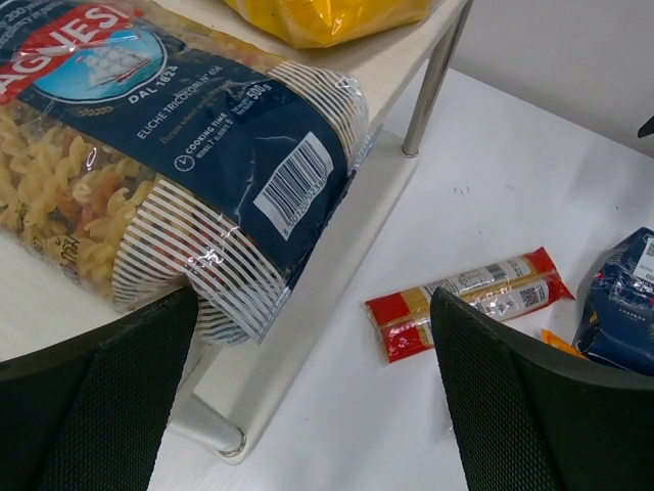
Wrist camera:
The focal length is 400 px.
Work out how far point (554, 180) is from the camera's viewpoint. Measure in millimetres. 696 mm.
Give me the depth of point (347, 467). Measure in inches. 17.9 in.
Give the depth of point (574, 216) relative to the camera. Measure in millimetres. 659 mm.
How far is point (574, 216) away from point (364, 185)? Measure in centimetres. 36.8 cm.
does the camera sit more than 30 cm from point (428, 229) Yes.
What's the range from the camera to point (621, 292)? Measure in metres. 0.533 m.
